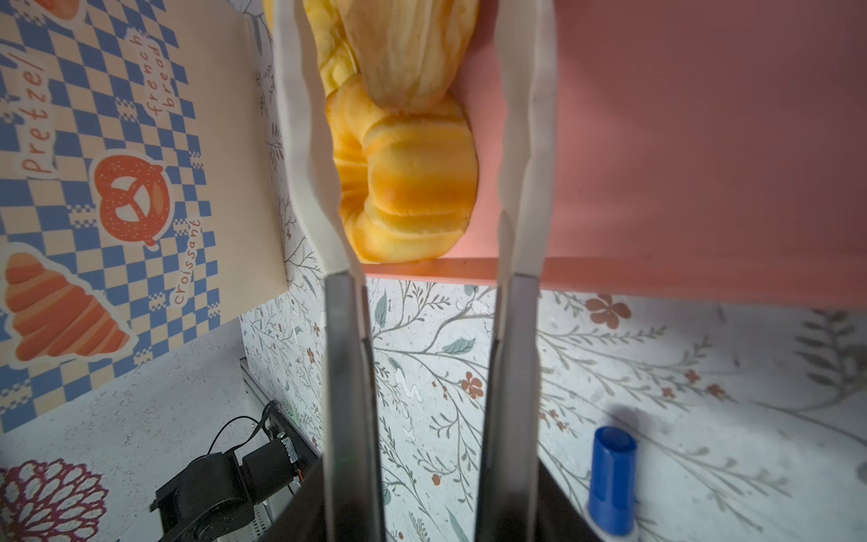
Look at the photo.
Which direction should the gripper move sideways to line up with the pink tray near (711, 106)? right
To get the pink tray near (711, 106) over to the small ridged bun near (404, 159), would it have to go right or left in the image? left
